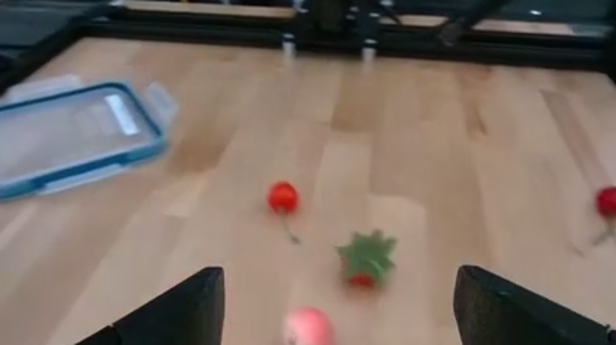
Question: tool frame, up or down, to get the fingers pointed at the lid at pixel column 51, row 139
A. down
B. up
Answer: A

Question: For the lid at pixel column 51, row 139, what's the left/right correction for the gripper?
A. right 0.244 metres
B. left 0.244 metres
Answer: B

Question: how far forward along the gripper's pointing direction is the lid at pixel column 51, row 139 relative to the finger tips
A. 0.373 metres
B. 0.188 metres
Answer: A

